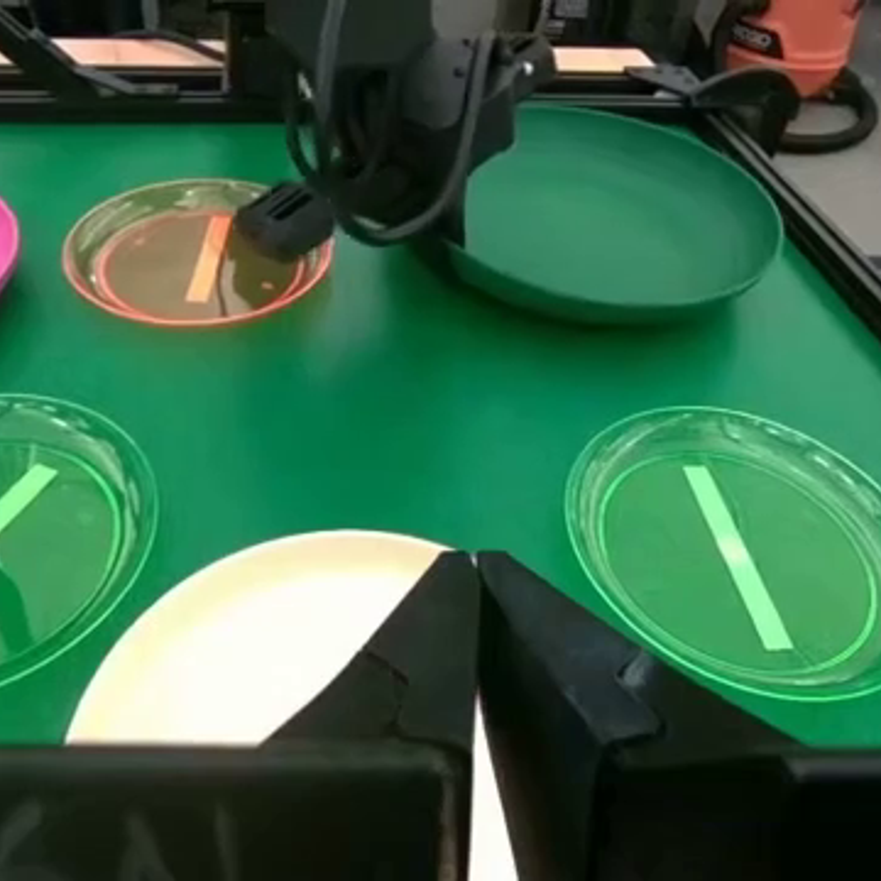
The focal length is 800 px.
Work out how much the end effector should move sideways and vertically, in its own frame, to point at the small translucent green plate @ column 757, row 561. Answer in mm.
Right: 145 mm, then down: 111 mm.
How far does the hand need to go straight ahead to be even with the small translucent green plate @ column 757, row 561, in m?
0.207 m.
